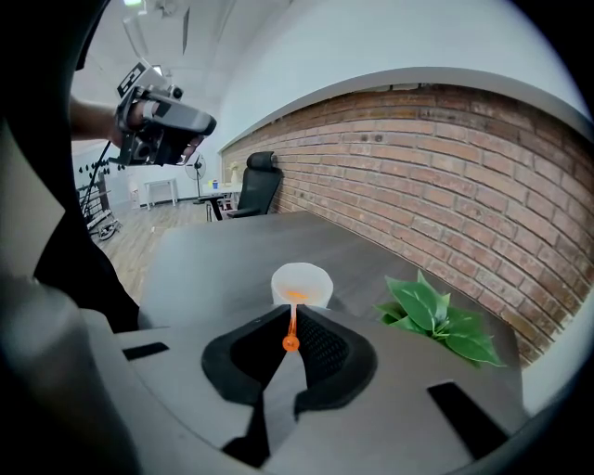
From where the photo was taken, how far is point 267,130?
3.595 ft

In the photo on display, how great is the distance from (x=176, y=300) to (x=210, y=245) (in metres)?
0.232

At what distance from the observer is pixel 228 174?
2502 millimetres

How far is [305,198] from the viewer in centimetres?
88.2

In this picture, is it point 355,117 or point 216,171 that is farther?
point 216,171

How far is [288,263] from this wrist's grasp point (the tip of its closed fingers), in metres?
0.297

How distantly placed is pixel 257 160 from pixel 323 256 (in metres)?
1.054

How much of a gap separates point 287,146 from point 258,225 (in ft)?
2.313

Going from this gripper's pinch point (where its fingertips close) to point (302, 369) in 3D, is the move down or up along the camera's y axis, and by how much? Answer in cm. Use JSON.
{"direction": "down", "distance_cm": 14.1}

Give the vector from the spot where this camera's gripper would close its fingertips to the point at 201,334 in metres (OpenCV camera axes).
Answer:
(-0.158, 0.113, 0.080)

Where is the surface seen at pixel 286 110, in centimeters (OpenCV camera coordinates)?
(-7.4, -83.8, 73.5)

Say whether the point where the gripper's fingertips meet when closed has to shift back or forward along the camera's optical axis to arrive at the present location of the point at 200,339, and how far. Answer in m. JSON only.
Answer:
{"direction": "forward", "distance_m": 0.072}

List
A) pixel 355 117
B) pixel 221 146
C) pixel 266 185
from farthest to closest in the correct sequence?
pixel 221 146 → pixel 266 185 → pixel 355 117

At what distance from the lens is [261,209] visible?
1.126m

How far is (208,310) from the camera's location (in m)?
0.232

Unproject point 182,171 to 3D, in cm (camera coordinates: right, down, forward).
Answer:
(-294.9, -172.7, 280.7)

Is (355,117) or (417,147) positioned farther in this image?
(355,117)

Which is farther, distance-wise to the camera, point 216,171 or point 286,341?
point 216,171

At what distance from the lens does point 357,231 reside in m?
0.633

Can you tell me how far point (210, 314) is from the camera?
224 millimetres

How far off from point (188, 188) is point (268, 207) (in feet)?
11.333

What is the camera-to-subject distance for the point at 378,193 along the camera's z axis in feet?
1.711

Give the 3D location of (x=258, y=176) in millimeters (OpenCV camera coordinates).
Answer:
(-343, -541, 1151)

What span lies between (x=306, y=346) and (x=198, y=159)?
4.143 m

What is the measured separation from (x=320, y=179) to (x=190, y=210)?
11.031ft

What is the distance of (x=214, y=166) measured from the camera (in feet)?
10.232

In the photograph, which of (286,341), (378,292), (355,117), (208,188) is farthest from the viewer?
(208,188)
